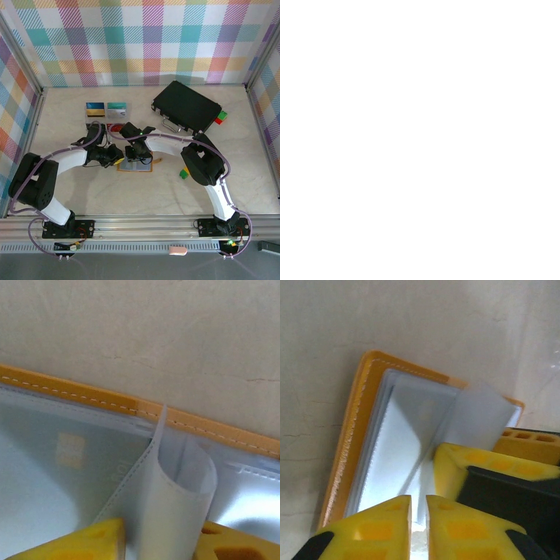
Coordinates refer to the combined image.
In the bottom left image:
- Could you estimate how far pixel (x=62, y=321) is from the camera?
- Approximately 0.09 m
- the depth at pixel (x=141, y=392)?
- Approximately 0.09 m
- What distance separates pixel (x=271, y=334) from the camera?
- Approximately 0.07 m
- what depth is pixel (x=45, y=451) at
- Approximately 0.09 m
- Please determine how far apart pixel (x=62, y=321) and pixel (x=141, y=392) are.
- Approximately 0.03 m
